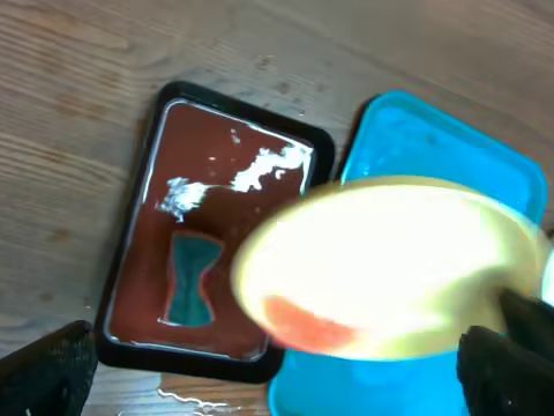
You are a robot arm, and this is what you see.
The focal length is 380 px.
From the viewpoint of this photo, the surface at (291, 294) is 25 centimeters away.
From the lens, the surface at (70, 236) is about 36 centimeters away.
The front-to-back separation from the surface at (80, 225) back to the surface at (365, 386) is 10 centimeters.
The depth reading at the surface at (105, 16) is 36 centimeters.
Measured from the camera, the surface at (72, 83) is 35 centimeters away.
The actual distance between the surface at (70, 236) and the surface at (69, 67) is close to 16 centimeters.
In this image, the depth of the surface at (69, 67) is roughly 35 centimeters.
